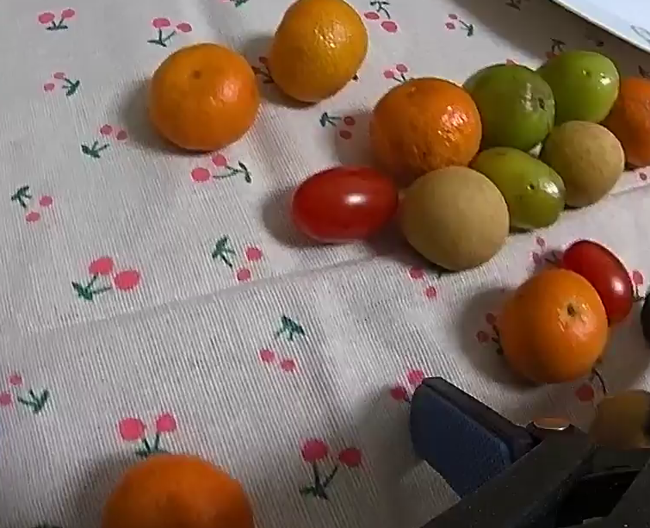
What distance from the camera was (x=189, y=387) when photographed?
153 mm

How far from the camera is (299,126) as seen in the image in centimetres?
20.0

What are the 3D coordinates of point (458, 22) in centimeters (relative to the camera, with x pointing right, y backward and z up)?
(5.6, -24.0, 9.4)

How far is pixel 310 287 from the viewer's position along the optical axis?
0.565 ft

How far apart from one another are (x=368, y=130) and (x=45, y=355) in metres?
0.120

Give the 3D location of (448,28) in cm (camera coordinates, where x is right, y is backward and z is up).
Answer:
(5.1, -23.7, 9.0)

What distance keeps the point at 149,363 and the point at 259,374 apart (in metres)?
0.028

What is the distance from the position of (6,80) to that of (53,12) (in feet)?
0.121

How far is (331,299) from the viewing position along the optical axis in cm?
17.1

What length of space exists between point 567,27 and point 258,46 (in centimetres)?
14.1

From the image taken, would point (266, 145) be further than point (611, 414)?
Yes

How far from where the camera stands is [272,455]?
0.489ft

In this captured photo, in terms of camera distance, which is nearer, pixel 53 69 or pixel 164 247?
pixel 164 247

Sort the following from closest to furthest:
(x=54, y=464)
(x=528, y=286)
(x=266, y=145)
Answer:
(x=54, y=464) → (x=528, y=286) → (x=266, y=145)

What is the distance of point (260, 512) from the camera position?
142 mm

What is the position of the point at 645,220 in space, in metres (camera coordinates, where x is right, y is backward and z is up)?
(0.113, -0.205, 0.013)

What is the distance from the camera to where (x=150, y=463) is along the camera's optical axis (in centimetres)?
12.4

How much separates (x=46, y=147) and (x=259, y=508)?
122 mm

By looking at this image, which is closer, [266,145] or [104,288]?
[104,288]

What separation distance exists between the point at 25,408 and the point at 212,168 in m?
0.087

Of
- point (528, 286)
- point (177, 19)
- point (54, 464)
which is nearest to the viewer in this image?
point (54, 464)

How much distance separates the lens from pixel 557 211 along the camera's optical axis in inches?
7.16

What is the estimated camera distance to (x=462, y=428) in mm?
120
